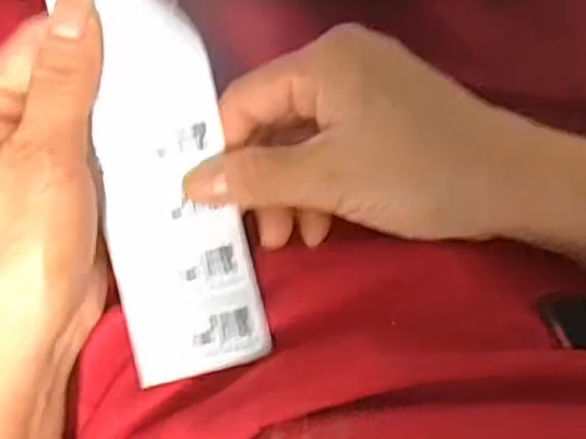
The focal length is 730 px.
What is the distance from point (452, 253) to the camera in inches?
10.88

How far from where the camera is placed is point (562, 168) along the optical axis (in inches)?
9.40

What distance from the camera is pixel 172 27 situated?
26.5 centimetres

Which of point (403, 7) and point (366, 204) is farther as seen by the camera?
point (403, 7)

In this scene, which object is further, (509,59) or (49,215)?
(509,59)

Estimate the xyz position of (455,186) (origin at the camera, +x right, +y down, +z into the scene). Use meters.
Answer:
(0.053, -0.011, 0.239)

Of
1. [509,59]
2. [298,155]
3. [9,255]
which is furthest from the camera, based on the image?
[509,59]

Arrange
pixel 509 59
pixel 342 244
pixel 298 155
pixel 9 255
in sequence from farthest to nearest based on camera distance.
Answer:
pixel 509 59
pixel 342 244
pixel 298 155
pixel 9 255

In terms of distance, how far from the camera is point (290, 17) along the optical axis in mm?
441

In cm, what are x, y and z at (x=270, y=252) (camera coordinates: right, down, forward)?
(-0.9, 1.3, 29.0)

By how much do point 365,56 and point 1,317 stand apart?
15.1 cm

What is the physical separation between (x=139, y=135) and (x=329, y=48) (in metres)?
0.077

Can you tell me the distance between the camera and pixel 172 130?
0.271 metres

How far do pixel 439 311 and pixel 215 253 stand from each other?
89mm

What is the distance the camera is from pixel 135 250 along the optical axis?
0.280 meters

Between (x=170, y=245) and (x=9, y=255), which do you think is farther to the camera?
(x=170, y=245)

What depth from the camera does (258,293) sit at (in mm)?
288

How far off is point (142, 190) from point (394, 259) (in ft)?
0.331

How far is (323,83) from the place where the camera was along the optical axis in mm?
255

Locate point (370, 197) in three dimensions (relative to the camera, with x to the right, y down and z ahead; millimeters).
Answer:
(27, -7, 250)

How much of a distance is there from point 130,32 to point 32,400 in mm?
138

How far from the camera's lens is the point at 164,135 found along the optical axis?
27.2 centimetres

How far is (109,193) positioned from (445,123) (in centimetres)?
12.6
